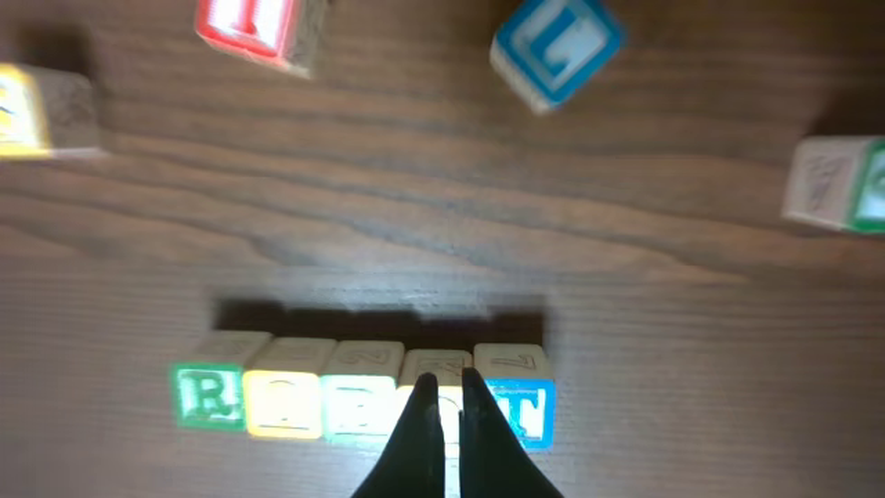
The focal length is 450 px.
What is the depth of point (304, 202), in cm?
18.8
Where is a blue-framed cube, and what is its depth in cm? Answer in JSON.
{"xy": [560, 36], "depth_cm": 13.9}
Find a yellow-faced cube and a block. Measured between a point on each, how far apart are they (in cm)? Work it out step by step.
Yellow-faced cube: at (440, 361), depth ~ 18.8 cm
Block: at (208, 374), depth ~ 17.5 cm
Offset in the image plane ~ 9.1 cm
Depth offset = 18.8 - 17.5 = 1.3 cm
Distance = sqrt(offset in the image plane**2 + depth offset**2) = sqrt(9.1**2 + 1.3**2) = 9.2 cm
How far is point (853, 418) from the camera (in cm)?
19.5
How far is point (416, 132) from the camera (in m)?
0.179
